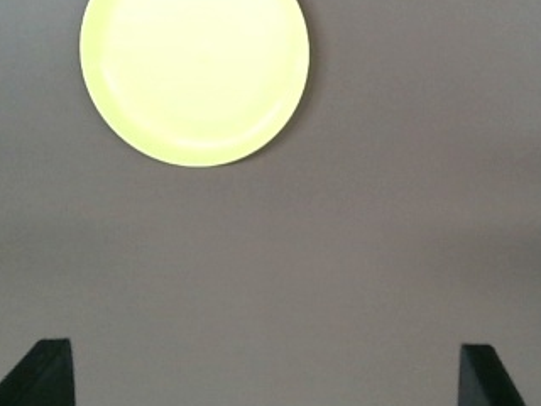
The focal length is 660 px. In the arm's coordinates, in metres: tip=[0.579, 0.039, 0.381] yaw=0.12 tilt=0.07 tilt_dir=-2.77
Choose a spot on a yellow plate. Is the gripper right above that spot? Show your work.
Yellow plate: at (195, 36)
Going straight down, the gripper lands at: (330, 129)
Error right in the image ≈ -0.109 m
Error up in the image ≈ 0.078 m
Image right, in the arm's axes = (cos(yaw), sin(yaw)) = (cos(0.12), sin(0.12)) = (0.993, 0.120)
Image up, in the arm's axes = (-sin(yaw), cos(yaw)) = (-0.120, 0.993)
Move = error right · image right + error up · image up = -0.109 · (0.993, 0.120) + 0.078 · (-0.120, 0.993) = (-0.118, 0.064) m
New position = tip + move = (0.579, 0.039) + (-0.118, 0.064) = (0.461, 0.103) m
Distance to move = √((-0.118)² + 0.064²) = 0.134 m
Lined up (within 0.02 m)? 0.134 ≥ 0.02, so no
